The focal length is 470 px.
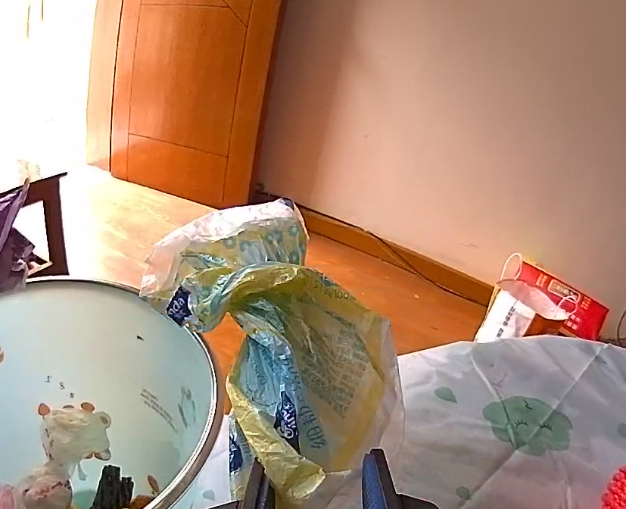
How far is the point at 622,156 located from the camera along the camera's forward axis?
128.1cm

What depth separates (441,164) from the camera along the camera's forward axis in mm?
1601

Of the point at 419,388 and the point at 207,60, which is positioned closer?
the point at 419,388

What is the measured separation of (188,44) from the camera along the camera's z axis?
1.72 metres

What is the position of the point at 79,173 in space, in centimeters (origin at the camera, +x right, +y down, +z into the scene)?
(-117.8, -46.0, 217.2)

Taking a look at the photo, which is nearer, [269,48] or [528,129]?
[528,129]

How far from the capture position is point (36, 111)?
2869 mm

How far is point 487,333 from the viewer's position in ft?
4.25

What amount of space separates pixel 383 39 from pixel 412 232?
2.390ft

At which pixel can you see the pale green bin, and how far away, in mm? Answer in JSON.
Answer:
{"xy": [168, 377], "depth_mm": 309}

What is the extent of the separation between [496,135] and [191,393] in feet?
4.82

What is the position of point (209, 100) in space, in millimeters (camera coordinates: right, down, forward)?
(-405, -629, 1774)

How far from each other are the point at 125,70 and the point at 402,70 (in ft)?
3.96

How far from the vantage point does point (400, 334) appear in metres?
1.39

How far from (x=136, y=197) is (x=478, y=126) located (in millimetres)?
1420

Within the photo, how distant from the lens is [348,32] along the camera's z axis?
5.169 feet

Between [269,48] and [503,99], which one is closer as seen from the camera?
[503,99]

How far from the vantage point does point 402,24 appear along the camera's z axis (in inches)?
58.50
